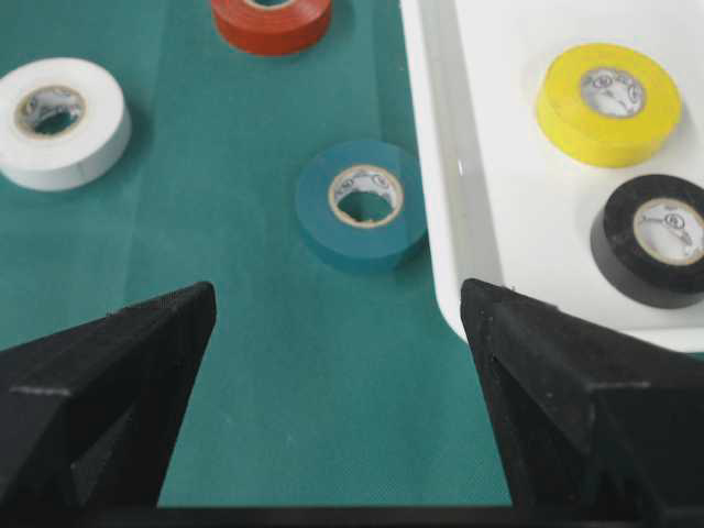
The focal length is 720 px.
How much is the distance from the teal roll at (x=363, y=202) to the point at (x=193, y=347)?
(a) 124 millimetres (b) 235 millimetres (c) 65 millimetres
b
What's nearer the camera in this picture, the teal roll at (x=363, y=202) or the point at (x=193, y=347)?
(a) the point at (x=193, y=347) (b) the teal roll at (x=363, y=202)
a
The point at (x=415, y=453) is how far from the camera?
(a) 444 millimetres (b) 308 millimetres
b
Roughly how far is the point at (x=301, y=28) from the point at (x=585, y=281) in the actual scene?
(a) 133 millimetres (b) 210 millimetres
b
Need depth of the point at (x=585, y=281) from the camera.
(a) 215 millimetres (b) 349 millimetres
b
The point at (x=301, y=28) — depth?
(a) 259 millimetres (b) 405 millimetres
b
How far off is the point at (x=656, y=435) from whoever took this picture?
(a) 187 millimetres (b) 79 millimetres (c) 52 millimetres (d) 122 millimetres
b
